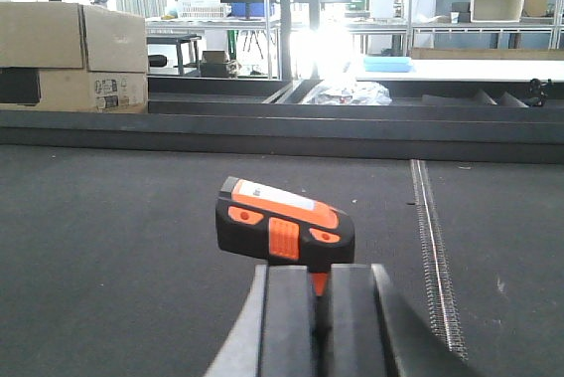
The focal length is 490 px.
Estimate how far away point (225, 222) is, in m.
0.327
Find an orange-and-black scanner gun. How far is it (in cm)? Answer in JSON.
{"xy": [270, 224], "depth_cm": 33.4}
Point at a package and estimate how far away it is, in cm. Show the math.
Pixel: (75, 58)
Opposite edges: (73, 4), (73, 110)
Span in pixels = 110 − 4 = 106 px
Real span ≈ 21.3 cm
Distance = focal length × real span ÷ span in pixels = 490 × 21.3 ÷ 106 = 98.5 cm
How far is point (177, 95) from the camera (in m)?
1.817
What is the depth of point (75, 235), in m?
0.674
